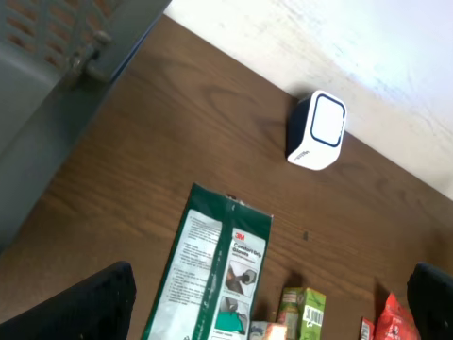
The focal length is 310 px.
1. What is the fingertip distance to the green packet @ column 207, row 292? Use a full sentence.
From the end effector fingertips to the green packet @ column 207, row 292 it is 327 millimeters.
